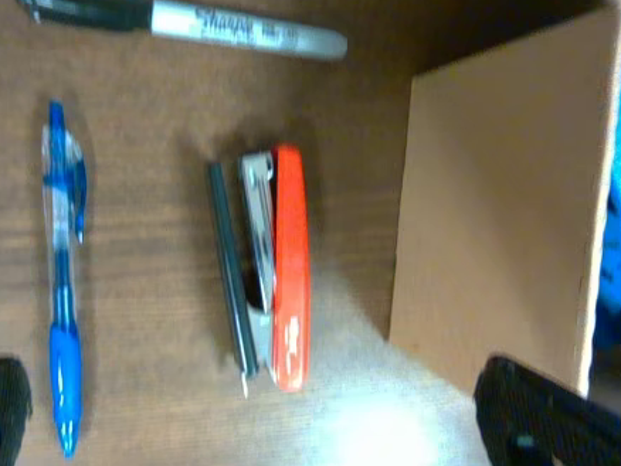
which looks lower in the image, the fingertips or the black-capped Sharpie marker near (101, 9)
the fingertips
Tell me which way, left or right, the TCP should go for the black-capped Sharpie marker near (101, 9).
left
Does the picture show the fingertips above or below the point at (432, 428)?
above
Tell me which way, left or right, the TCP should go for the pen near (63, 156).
left
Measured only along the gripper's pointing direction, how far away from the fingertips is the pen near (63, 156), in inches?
4.0 inches
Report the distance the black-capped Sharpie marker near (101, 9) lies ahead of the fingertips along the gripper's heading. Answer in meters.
0.129 meters
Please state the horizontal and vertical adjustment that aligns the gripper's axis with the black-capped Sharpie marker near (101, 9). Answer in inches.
left by 2.4 inches / up by 2.6 inches
